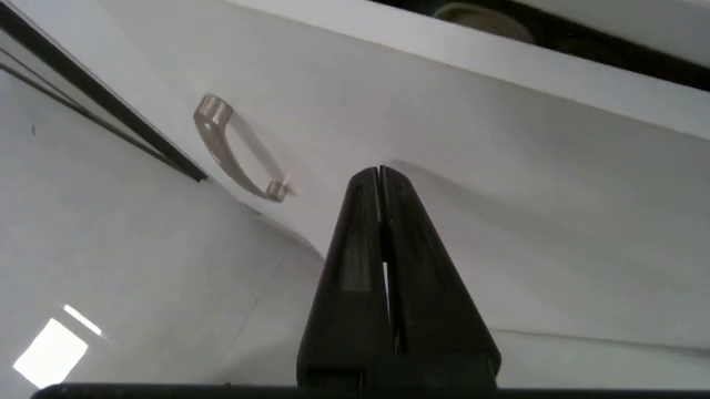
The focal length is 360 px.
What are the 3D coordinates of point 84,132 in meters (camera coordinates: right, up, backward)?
(-0.875, 0.216, -1.182)

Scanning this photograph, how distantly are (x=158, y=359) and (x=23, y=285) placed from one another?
19.29 inches

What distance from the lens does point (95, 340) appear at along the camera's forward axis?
97.6cm

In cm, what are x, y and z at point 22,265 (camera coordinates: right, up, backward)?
(-97.5, -19.9, -107.0)

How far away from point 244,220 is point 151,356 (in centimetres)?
42.5

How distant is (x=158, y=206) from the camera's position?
1.071m

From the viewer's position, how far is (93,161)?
3.767 ft

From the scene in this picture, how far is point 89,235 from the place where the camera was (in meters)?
1.072

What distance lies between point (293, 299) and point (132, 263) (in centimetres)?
48.7

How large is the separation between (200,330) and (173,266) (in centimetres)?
19.6

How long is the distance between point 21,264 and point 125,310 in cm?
38.6

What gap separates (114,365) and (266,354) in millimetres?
416

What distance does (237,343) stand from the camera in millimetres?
926

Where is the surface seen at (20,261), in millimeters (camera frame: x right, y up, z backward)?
(-985, -187, -1074)

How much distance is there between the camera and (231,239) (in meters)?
1.011

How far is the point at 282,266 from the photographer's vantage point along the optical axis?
0.969 m

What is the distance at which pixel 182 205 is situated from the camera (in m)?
1.061

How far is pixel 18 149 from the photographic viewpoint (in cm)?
119.8
